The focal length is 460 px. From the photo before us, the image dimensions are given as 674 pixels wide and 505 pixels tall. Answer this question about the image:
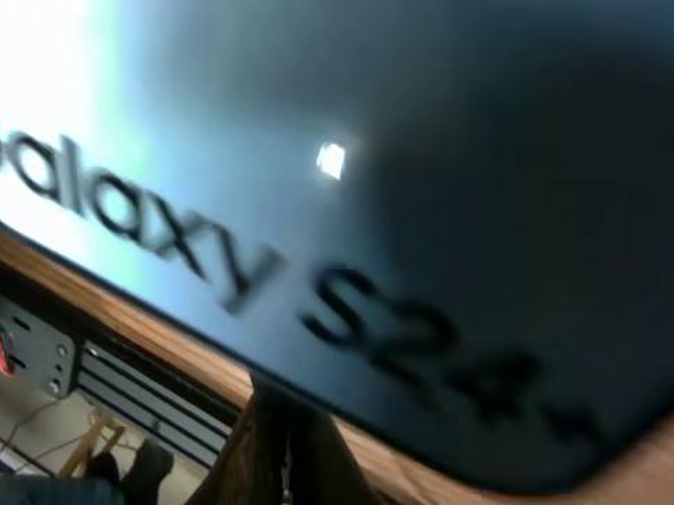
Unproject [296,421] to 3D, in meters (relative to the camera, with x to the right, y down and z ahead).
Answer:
(-0.007, 0.029, 0.078)

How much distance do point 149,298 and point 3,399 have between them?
2.504 metres

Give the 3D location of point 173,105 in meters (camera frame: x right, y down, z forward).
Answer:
(-0.013, -0.011, 0.034)

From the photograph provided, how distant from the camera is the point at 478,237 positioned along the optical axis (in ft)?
0.103

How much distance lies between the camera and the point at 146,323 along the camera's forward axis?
0.306m

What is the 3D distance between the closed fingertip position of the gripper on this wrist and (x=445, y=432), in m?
0.061

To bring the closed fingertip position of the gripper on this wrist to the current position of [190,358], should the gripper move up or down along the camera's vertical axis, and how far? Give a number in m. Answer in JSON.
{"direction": "down", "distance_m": 0.039}

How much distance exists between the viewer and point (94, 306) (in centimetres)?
31.5

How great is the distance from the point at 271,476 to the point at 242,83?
0.171 ft

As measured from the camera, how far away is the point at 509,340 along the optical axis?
3.4 cm

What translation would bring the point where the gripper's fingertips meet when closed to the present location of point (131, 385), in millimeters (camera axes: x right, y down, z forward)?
(-138, 60, 218)

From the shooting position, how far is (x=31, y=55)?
0.036 m

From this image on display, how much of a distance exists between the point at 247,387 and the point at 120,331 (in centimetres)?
10.4

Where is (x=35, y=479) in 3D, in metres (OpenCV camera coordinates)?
(-0.668, 0.504, 0.950)

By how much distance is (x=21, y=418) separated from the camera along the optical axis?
194.6cm

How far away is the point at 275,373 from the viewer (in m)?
0.045

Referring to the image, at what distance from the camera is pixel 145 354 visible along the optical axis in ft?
1.037

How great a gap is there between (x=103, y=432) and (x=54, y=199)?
5.810ft

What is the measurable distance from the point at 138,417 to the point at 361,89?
356 millimetres

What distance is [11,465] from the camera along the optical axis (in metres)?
2.008

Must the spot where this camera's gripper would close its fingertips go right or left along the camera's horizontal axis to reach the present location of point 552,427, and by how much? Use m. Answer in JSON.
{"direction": "right", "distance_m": 0.025}
